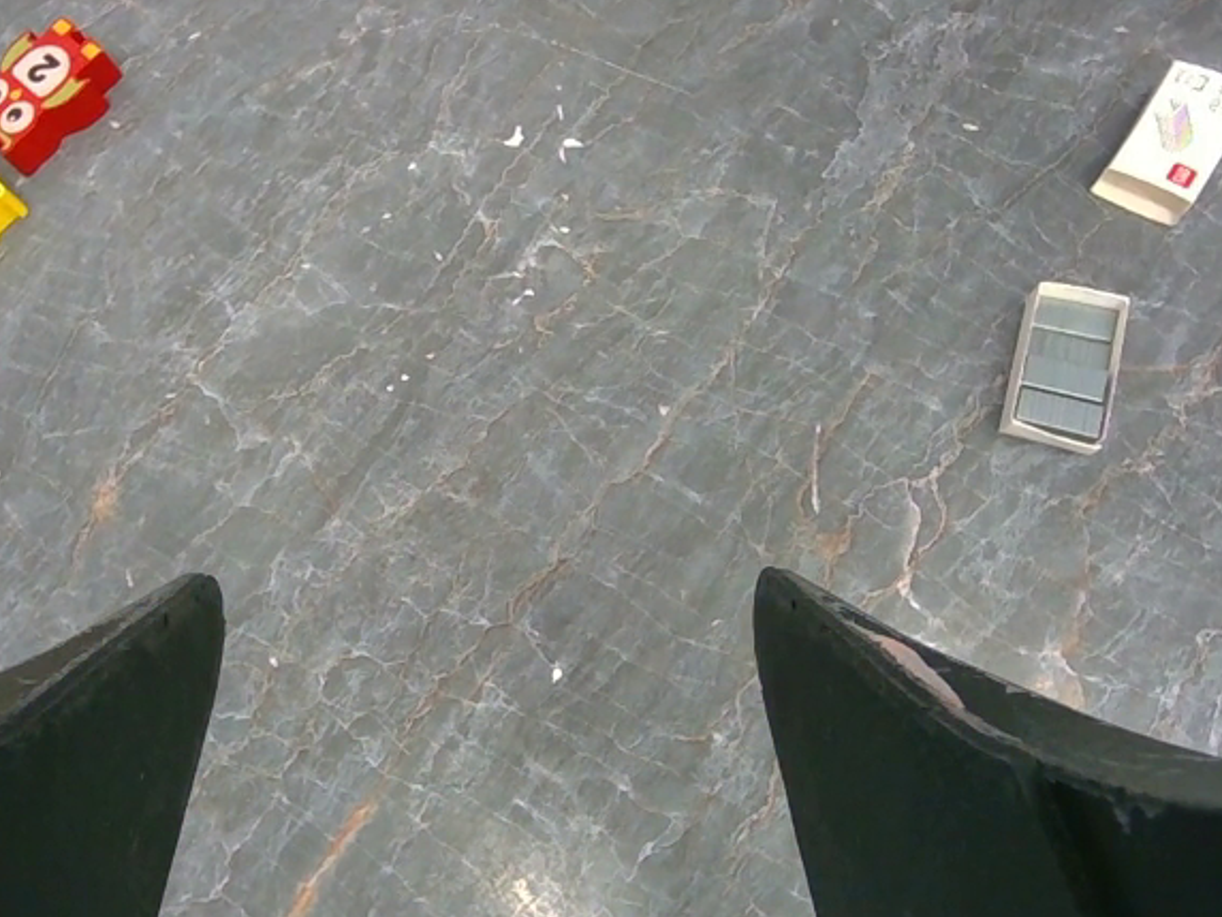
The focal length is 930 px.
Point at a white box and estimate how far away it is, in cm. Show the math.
Pixel: (1195, 114)
Opposite edges: (1133, 211), (1221, 75)
Span in pixels = sqrt((1221 - 1133)^2 + (211 - 75)^2) = 162 px
True span ≈ 5.6 cm
Depth = focal length * true span / span in pixels = 930 * 5.6 / 162 = 32.1 cm
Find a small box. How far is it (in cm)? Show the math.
Pixel: (1069, 349)
Opposite edges: (1051, 442), (1082, 287)
Span in pixels = sqrt((1082 - 1051)^2 + (442 - 287)^2) = 158 px
True span ≈ 5.7 cm
Depth = focal length * true span / span in pixels = 930 * 5.7 / 158 = 33.6 cm
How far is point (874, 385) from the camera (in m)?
0.34
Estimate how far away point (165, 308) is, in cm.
40.3
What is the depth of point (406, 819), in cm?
32.0
